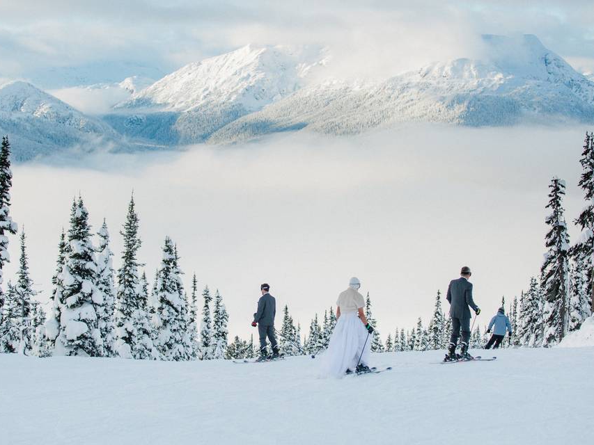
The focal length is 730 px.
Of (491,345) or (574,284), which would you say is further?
(574,284)

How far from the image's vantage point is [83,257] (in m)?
42.8

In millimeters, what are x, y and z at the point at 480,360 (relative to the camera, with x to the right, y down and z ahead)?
(5197, 3908, 20601)

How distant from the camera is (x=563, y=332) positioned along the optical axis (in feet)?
161

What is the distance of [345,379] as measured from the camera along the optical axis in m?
17.9

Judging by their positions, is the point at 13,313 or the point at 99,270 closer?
the point at 99,270

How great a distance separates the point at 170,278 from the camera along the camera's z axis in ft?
180

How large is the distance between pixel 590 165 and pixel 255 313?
29.5 metres

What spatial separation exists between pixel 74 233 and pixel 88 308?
4.67m

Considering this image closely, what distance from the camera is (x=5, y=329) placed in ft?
223

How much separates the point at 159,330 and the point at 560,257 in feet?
97.3

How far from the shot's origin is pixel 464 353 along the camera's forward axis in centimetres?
2049

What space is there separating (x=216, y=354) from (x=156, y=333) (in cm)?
2324

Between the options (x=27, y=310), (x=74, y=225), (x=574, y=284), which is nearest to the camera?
(x=74, y=225)

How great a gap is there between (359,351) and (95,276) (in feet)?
92.3

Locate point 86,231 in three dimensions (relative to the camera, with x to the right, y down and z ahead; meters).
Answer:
(-12.56, 0.52, 43.35)

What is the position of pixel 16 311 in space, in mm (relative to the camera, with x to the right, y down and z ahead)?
(-26216, 8293, 67751)

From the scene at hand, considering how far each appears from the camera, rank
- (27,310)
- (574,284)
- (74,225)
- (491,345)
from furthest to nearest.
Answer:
1. (27,310)
2. (574,284)
3. (74,225)
4. (491,345)

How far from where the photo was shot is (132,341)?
168ft

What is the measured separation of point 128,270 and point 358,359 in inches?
1452

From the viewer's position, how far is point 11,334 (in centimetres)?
6906

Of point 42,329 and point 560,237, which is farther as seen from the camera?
point 42,329

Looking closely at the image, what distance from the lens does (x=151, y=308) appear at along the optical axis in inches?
2177
